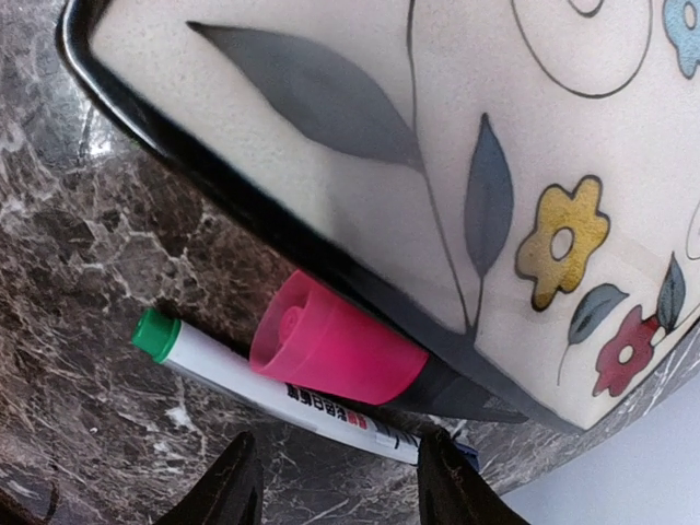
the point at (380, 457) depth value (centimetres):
12.6
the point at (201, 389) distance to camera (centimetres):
9.0
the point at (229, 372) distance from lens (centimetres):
7.6
